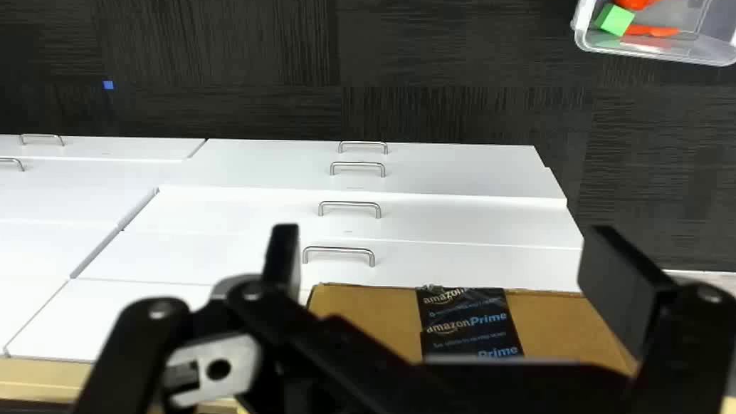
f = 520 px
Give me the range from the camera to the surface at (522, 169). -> About 1.08 m.
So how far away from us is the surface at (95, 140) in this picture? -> About 1.24 m.
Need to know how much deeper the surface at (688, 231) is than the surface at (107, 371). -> About 1.32 m.
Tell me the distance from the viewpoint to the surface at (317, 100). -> About 1.30 m.
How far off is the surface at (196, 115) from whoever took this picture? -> About 1.35 m.
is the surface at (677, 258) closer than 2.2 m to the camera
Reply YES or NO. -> YES.
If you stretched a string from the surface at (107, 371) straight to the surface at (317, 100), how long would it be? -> About 1.25 m.
